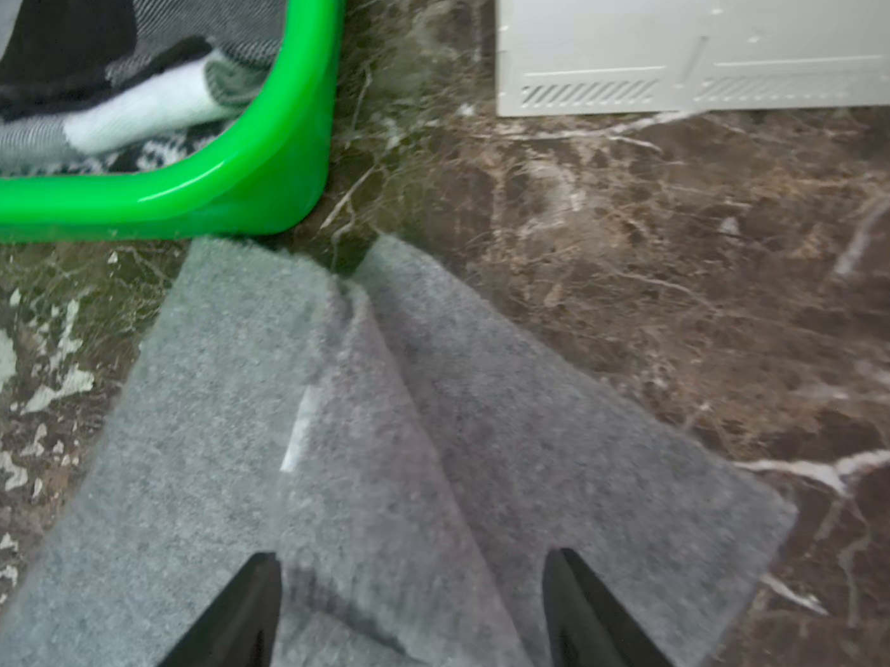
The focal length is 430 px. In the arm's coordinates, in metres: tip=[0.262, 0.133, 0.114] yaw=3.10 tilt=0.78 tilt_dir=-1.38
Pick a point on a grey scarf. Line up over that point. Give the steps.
Grey scarf: at (262, 448)
Where the gripper would land: (441, 544)
Offset right in the image: about -0.075 m
Offset up in the image: about 0.029 m
Image right, in the arm's axes = (cos(yaw), sin(yaw)) = (cos(3.10), sin(3.10)) = (-0.999, 0.042)
Image up, in the arm's axes = (-sin(yaw), cos(yaw)) = (-0.042, -0.999)
Move = offset right * image right + offset up * image up = -0.075 * (-0.999, 0.042) + 0.029 * (-0.042, -0.999) = (0.074, -0.032) m
Target = tip + move = (0.262, 0.133) + (0.074, -0.032) = (0.336, 0.101) m
Length of the move = sqrt(0.074^2 + (-0.032)^2) = 0.081 m
Lined up before moving (within 0.02 m)? 0.081 >= 0.02, so no
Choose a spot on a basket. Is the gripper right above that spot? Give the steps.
Basket: at (131, 205)
Where the gripper would land: (441, 544)
Offset right in the image: about -0.094 m
Offset up in the image: about 0.099 m
Image right, in the arm's axes = (cos(yaw), sin(yaw)) = (cos(3.10), sin(3.10)) = (-0.999, 0.042)
Image up, in the arm's axes = (-sin(yaw), cos(yaw)) = (-0.042, -0.999)
Move = offset right * image right + offset up * image up = -0.094 * (-0.999, 0.042) + 0.099 * (-0.042, -0.999) = (0.090, -0.103) m
Target = tip + move = (0.262, 0.133) + (0.090, -0.103) = (0.352, 0.030) m
Length of the move = sqrt(0.090^2 + (-0.103)^2) = 0.137 m
Lined up (within 0.02 m)? 0.137 >= 0.02, so no
